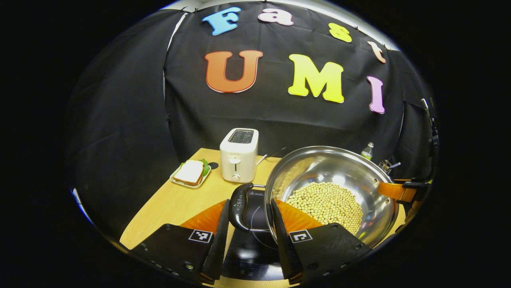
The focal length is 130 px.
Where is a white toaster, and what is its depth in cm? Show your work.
Position in the image: (238, 145)
Endpoints: (220, 154), (256, 156)
Size in pixels = √((256 − 220)² + (156 − 154)²) = 36 px
Physical size ≈ 11.5 cm
Depth = focal length × physical size ÷ size in pixels = 130 × 11.5 ÷ 36 = 41.5 cm
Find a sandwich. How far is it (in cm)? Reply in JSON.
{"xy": [189, 175], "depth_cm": 39.4}
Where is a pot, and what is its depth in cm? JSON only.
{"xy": [318, 164], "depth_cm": 21.6}
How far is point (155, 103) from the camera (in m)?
0.489
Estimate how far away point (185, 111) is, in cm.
61.6
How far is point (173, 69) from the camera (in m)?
0.479
